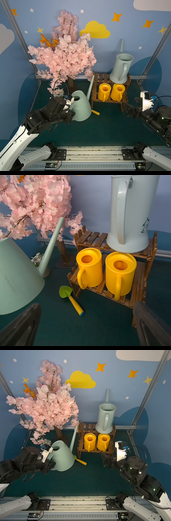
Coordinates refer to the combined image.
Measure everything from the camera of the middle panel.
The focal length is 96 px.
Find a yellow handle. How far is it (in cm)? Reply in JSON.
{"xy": [71, 299], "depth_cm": 50.3}
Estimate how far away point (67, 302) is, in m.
0.522
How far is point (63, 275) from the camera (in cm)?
67.5
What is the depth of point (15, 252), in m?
0.261
